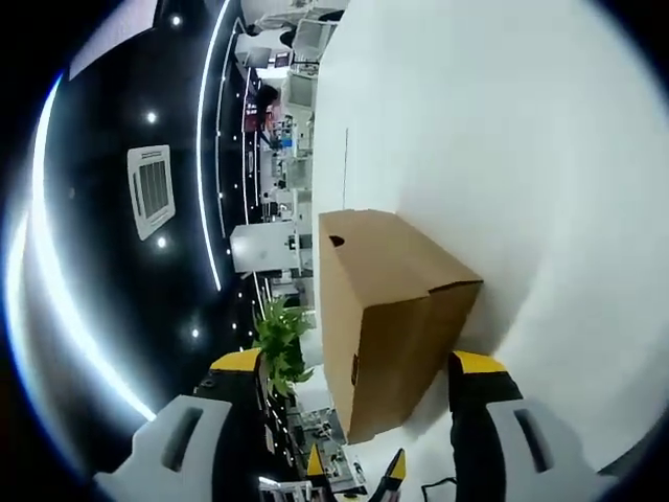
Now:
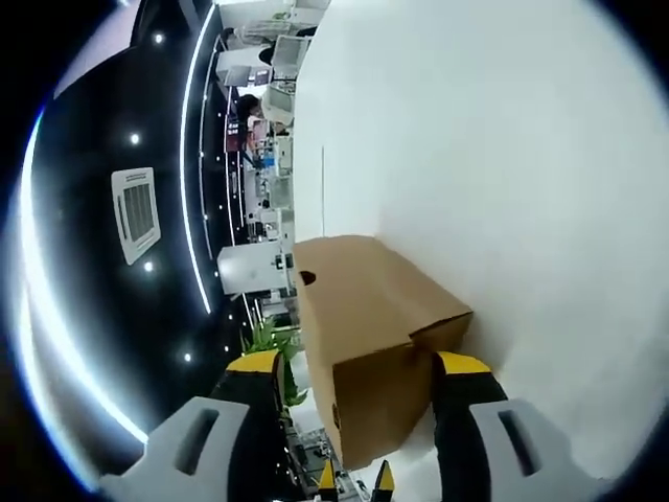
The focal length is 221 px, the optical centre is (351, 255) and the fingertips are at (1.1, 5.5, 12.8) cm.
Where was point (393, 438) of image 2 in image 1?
[401, 410]
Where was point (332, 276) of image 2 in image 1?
[359, 241]
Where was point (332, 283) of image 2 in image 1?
[359, 247]
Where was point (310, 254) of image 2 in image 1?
[339, 222]
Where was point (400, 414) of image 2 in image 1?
[411, 384]
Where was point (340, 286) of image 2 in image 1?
[366, 249]
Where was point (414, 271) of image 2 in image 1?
[431, 244]
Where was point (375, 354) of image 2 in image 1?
[398, 303]
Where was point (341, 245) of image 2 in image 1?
[366, 217]
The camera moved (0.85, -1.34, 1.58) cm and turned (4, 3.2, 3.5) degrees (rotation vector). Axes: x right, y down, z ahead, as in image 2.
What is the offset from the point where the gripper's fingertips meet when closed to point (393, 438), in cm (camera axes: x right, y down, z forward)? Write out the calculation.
In image 1: (401, 410)
Lens distortion: too large to triangulate
Depth ≈ 18.0 cm
Right of the camera ≈ 4.7 cm
Down from the camera ≈ 20.6 cm
Offset = (right, down, depth) - fingertips = (4.7, 20.6, 18.0) - (1.1, 5.5, 12.8) = (3.6, 15.1, 5.2) cm
If I closed now, would that point be between the fingertips? no
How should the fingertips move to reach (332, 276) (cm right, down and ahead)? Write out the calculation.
In image 1: (359, 241)
Lens distortion: small
Corrected for the turn = (359, 241) rotated by (-4, -3.2, -3.5) degrees = (346, 256)
Disparity in y = 256 - 276 = -20 px
Pixels from centre = 256 - 255 = 1 px
Depth = (focal length × move down - pixels from centre × move ahead) / disparity = (221 × (-1.34) - 1 × 1.58) / (-20) = (-296.14 - 1.58) / (-20) = -297.72 / (-20) = 14.9 cm
Right of the camera = (x - centre x) × depth / focal length = (332 - 351) × 14.9 / 221 = -1.3 cm
Down from the camera = (y - centre y) × depth / focal length = (276 - 255) × 14.9 / 221 = 1.4 cm
Offset = (right, down, depth) - fingertips = (-1.3, 1.4, 14.9) - (1.1, 5.5, 12.8) = (-2.4, -4.1, 2.1) cm
If I closed now, would that point be between the fingertips? no
